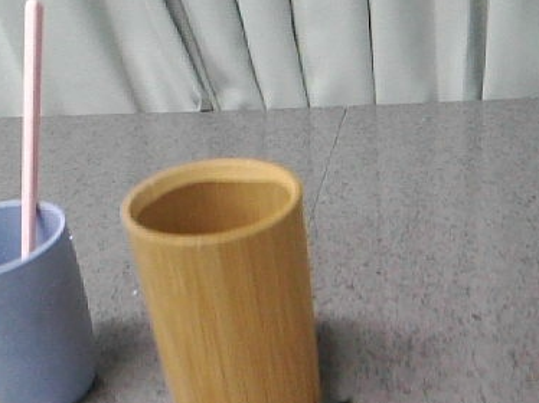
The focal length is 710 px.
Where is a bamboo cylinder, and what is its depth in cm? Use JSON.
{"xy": [222, 279], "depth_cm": 30.3}
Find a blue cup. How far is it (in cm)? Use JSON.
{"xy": [13, 314], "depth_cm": 34.5}
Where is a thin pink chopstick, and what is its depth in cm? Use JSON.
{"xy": [33, 6], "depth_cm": 36.9}
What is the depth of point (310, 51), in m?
0.725
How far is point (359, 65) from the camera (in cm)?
72.3
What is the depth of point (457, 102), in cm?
72.4
